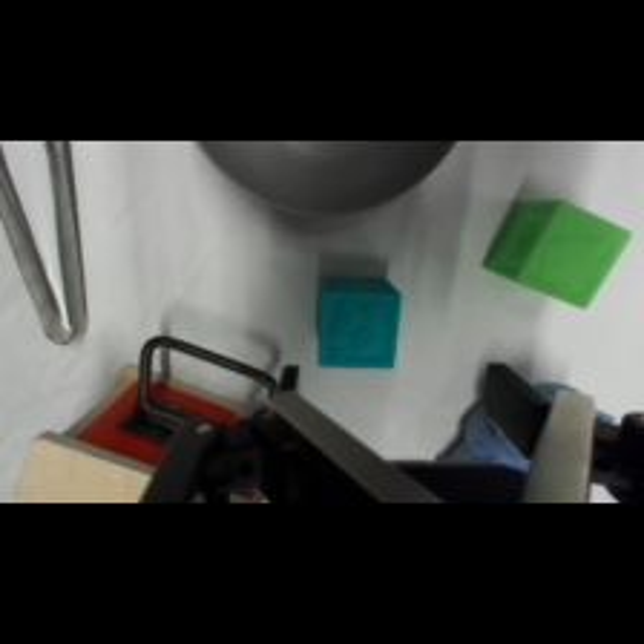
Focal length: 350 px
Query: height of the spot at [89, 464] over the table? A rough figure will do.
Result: Approx. 106 mm
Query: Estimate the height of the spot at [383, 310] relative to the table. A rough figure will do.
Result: Approx. 51 mm
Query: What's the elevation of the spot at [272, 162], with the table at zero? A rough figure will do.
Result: Approx. 19 mm
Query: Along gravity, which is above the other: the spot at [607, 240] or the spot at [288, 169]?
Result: The spot at [607, 240]
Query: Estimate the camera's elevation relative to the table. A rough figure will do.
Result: Approx. 282 mm
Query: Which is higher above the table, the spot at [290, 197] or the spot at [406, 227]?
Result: The spot at [290, 197]
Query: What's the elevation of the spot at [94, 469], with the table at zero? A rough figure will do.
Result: Approx. 106 mm
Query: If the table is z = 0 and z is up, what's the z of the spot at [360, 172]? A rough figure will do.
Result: Approx. 20 mm
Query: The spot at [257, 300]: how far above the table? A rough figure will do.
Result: Approx. 0 mm
